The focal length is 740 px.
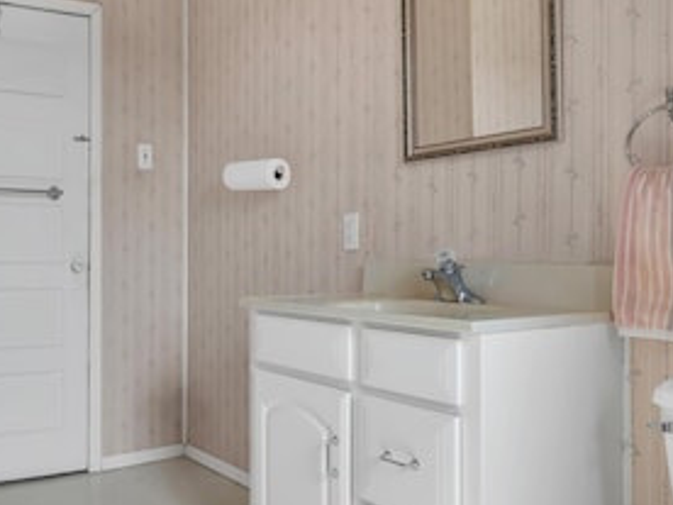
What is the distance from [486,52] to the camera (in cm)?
216

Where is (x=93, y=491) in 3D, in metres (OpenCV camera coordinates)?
(-1.00, 0.99, 2.93)

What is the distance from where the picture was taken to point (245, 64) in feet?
10.3

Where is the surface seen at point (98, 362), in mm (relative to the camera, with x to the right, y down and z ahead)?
(-1061, 493, 3182)

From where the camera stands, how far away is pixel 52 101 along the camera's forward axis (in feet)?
9.99

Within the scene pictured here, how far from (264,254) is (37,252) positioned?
3.20 ft

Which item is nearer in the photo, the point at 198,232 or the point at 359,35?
the point at 359,35

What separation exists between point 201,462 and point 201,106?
1.64 m

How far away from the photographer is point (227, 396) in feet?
10.5

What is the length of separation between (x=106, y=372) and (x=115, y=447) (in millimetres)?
355

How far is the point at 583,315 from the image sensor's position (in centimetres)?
180

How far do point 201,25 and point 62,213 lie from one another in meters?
1.09

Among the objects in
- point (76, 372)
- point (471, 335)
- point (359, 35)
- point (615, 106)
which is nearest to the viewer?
point (471, 335)

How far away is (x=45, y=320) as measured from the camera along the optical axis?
9.97ft

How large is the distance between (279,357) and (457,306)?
1.59 feet

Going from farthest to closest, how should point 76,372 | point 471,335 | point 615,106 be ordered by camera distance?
point 76,372, point 615,106, point 471,335

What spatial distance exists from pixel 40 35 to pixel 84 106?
36 cm

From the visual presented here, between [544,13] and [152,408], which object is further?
[152,408]

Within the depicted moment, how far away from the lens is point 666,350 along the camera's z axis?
71.2 inches

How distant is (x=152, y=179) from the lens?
3369 mm

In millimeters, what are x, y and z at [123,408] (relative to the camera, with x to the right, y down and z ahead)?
(-978, 717, 3287)

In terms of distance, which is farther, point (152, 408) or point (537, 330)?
point (152, 408)

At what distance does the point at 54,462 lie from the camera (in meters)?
3.08
